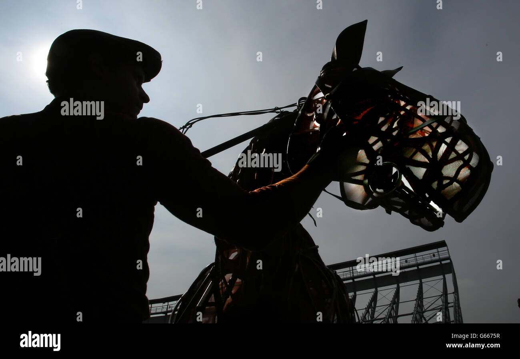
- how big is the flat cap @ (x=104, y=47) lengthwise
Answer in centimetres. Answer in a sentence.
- The physical length of the flat cap @ (x=104, y=47) comes to roughly 26.0 centimetres.
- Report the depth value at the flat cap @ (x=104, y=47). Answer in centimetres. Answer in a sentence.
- Relative to the camera, the flat cap @ (x=104, y=47) sits at a depth of 102.4 centimetres.
